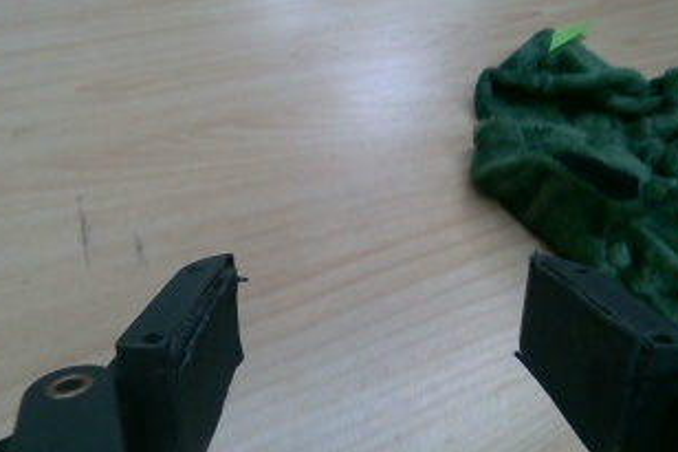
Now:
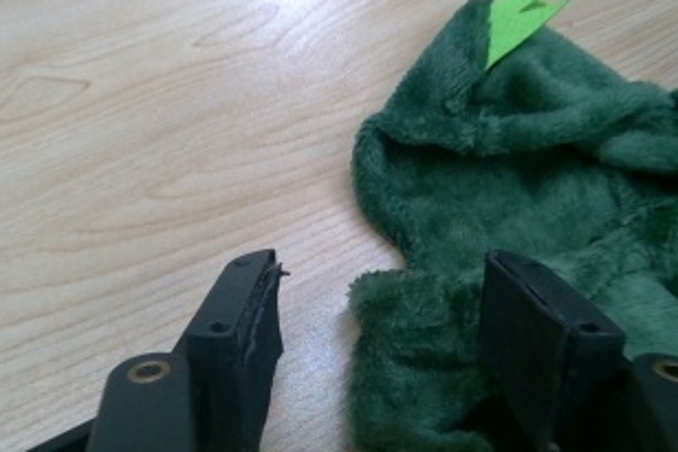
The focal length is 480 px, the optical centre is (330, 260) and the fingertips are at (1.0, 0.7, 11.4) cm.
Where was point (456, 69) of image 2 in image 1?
[533, 52]
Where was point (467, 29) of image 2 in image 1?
[540, 38]
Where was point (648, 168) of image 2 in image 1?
[632, 111]
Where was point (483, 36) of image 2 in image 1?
[548, 39]
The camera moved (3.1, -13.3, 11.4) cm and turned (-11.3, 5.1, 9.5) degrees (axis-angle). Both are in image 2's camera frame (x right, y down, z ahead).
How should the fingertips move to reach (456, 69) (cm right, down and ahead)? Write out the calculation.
In image 1: (533, 52)
Lens distortion: small
Corrected for the turn = (533, 52) rotated by (11.3, -5.1, -9.5) degrees = (457, -95)
Disparity in y = -95 - 69 = -164 px
Pixels from centre = -95 - 260 = -355 px
Depth = (focal length * move down - pixels from centre * move ahead) / disparity = (480 * (-13.3) - (-355) * 11.4) / (-164) = (-6384 - (-4047)) / (-164) = -2337 / (-164) = 14.2 cm
Right of the camera = (x - centre x) * depth / focal length = (456 - 330) * 14.2 / 480 = 3.7 cm
Down from the camera = (y - centre y) * depth / focal length = (69 - 260) * 14.2 / 480 = -5.7 cm
From the fingertips = (right, down, depth) - fingertips = (3.7, -5.7, 14.2) - (1.0, 0.7, 11.4) = (2.7, -6.4, 2.8) cm
Would the fingertips close on that exact spot? no
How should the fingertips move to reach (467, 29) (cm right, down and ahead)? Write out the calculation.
In image 1: (540, 38)
Lens distortion: small
Corrected for the turn = (540, 38) rotated by (11.3, -5.1, -9.5) degrees = (463, -113)
Disparity in y = -113 - 29 = -142 px
Pixels from centre = -113 - 260 = -373 px
Depth = (focal length * move down - pixels from centre * move ahead) / disparity = (480 * (-13.3) - (-373) * 11.4) / (-142) = (-6384 - (-4252.2)) / (-142) = -2131.8 / (-142) = 15.0 cm
Right of the camera = (x - centre x) * depth / focal length = (467 - 330) * 15.0 / 480 = 4.3 cm
Down from the camera = (y - centre y) * depth / focal length = (29 - 260) * 15.0 / 480 = -7.2 cm
From the fingertips = (right, down, depth) - fingertips = (4.3, -7.2, 15.0) - (1.0, 0.7, 11.4) = (3.3, -7.9, 3.6) cm
Would the fingertips close on that exact spot? no
